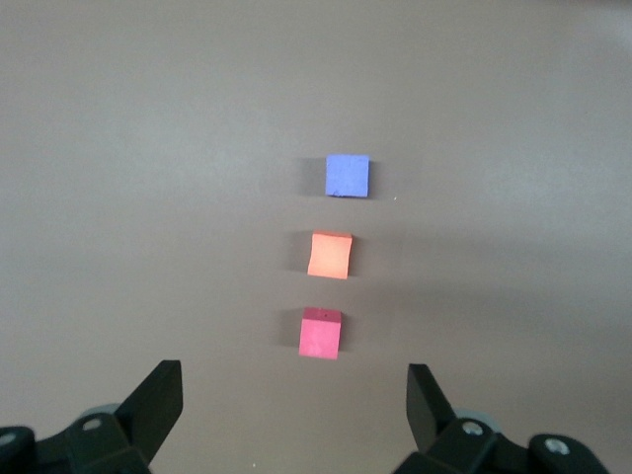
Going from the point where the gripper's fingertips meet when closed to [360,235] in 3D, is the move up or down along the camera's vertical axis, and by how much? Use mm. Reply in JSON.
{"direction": "up", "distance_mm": 72}

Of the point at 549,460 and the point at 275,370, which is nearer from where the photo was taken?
the point at 549,460

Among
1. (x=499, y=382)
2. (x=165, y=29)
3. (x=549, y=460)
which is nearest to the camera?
(x=549, y=460)

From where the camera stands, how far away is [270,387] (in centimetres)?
66.1

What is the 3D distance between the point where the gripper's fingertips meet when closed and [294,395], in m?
0.539

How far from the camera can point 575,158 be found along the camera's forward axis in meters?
0.595

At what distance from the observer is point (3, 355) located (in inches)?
26.28

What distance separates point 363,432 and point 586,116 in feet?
2.066

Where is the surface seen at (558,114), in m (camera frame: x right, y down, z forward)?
(0.371, -0.197, 0.587)

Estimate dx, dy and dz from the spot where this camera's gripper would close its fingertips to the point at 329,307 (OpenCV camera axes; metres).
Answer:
(0.027, 0.048, 0.475)

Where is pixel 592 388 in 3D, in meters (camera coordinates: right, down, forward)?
(0.464, 0.250, 0.643)

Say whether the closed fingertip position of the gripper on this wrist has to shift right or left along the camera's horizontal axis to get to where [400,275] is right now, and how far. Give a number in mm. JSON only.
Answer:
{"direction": "right", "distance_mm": 144}

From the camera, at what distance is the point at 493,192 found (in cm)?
60.6

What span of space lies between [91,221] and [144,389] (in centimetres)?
60.7

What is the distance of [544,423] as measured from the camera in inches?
25.72

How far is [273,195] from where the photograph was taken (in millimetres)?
618

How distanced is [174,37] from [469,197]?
52.7cm

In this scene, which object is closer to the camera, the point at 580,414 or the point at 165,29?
the point at 165,29

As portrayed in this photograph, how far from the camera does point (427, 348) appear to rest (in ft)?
2.109

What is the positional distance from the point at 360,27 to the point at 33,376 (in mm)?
809

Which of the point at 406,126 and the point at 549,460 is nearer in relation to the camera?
the point at 549,460

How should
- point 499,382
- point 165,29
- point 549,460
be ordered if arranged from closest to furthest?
1. point 549,460
2. point 165,29
3. point 499,382

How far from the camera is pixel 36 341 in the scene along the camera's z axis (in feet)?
2.173

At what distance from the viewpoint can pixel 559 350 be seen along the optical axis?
63.6cm

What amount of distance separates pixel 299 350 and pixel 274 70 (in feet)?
1.427

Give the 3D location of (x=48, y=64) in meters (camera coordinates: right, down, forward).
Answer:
(-0.428, -0.280, 0.601)

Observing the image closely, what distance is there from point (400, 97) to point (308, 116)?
0.145 m
